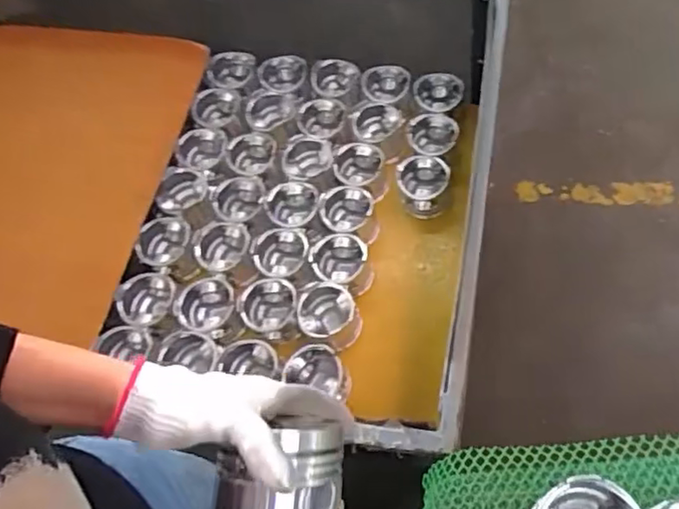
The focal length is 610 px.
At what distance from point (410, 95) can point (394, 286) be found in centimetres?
36.0

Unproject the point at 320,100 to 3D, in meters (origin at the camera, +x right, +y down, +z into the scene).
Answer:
(-0.031, -0.284, 1.125)

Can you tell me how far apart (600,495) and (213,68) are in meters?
1.001

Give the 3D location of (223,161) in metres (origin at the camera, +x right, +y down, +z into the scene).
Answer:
(-0.200, -0.168, 1.125)

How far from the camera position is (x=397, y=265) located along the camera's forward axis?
1010mm

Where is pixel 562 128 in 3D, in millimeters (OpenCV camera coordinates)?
(611, -347, 1575)

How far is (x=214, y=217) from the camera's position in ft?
3.538

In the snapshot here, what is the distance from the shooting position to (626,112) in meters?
1.515

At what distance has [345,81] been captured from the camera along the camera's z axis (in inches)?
45.37

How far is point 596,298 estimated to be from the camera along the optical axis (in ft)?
4.367

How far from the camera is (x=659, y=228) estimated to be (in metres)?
1.369

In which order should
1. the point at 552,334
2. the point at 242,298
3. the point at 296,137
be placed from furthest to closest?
the point at 552,334 → the point at 296,137 → the point at 242,298

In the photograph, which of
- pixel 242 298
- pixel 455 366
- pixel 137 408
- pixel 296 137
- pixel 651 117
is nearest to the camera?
pixel 137 408

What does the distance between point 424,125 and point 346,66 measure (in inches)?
7.96

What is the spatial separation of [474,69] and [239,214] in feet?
1.638

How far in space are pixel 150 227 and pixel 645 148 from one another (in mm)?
1216

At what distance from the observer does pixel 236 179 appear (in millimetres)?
1089

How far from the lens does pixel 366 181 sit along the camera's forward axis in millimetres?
1049

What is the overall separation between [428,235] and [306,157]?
25.8 cm

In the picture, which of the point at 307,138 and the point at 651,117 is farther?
the point at 651,117

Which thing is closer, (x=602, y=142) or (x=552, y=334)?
(x=552, y=334)

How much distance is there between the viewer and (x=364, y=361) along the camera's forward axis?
3.316ft

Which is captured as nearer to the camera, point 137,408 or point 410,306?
point 137,408
